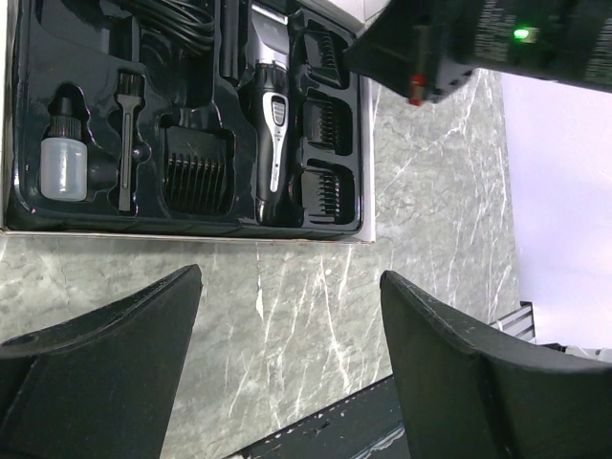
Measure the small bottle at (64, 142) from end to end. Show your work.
Physical size ~ 5.4 cm
Edge pixels: (63, 200), (65, 98)
Apparent size = sqrt((65 - 63)**2 + (200 - 98)**2) = 102 px
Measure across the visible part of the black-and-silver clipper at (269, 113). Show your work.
Physical size ~ 3.0 cm
Edge pixels: (250, 113), (288, 114)
Apparent size = sqrt((288 - 250)**2 + (114 - 113)**2) = 38 px
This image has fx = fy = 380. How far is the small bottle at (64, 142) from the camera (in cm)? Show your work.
Depth = focal length * physical size / apparent size = 380 * 5.4 / 102 = 20.1 cm
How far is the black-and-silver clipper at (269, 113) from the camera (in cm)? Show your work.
Depth = focal length * physical size / apparent size = 380 * 3.0 / 38 = 30.0 cm
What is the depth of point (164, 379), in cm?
11.3
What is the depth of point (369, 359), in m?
0.42
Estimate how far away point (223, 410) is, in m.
0.30
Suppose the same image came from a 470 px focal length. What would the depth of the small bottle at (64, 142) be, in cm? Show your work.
Depth = focal length * physical size / apparent size = 470 * 5.4 / 102 = 24.9 cm
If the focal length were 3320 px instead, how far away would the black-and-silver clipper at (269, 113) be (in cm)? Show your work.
Depth = focal length * physical size / apparent size = 3320 * 3.0 / 38 = 262.1 cm
